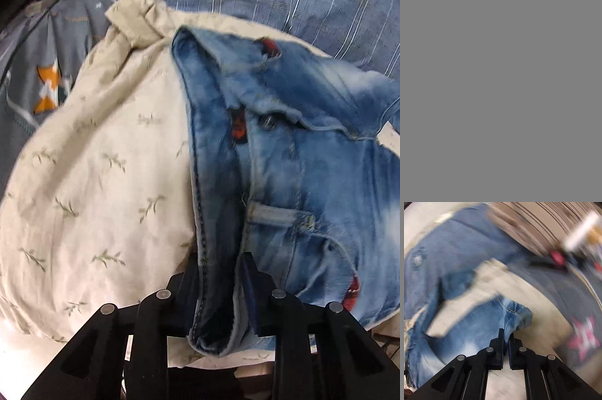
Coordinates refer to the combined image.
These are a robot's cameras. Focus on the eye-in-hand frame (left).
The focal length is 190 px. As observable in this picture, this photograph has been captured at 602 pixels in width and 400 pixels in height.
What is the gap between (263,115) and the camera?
117 millimetres

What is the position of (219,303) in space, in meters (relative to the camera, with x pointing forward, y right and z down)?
(0.091, 0.010, 0.056)

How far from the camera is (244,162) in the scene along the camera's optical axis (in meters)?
0.106

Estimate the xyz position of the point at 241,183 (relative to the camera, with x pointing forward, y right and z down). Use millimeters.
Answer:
(104, 23, -9)

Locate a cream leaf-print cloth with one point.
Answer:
(93,184)

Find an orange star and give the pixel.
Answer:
(47, 89)

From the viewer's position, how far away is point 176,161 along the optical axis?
10.5cm

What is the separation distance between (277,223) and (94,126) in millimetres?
143

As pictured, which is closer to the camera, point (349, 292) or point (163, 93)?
point (349, 292)

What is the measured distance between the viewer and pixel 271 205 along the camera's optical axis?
0.327 ft

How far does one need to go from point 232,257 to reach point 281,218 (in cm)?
3.5

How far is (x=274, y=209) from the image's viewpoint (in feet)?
0.321

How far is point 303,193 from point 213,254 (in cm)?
6.4

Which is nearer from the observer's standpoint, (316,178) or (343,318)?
(343,318)

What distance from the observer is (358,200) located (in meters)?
0.105

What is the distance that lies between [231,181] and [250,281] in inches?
2.14

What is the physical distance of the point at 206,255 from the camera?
3.65 inches

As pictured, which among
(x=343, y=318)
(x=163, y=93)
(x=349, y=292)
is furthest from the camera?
(x=163, y=93)

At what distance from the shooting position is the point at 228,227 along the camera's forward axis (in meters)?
0.099
